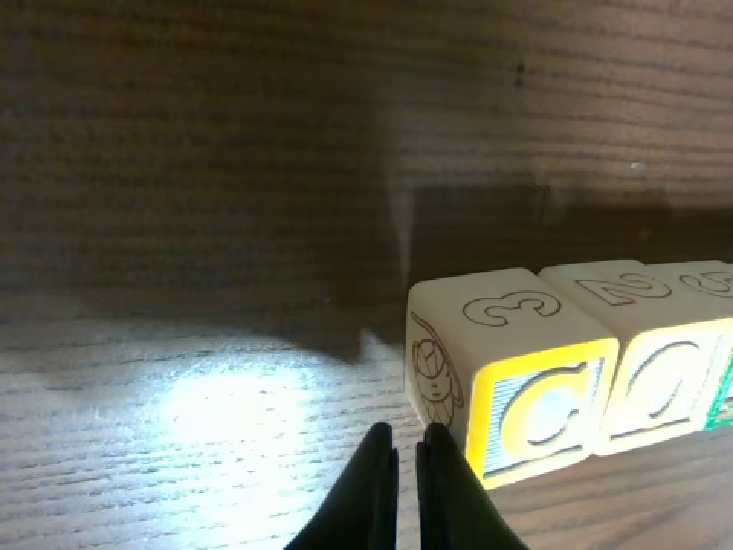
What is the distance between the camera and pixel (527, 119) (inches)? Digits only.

3.7

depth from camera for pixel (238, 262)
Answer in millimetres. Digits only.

91

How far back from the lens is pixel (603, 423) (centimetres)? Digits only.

9.0

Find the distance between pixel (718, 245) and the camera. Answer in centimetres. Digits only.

12.5

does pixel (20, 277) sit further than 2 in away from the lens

yes

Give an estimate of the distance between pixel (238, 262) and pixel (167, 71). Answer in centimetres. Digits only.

3.3

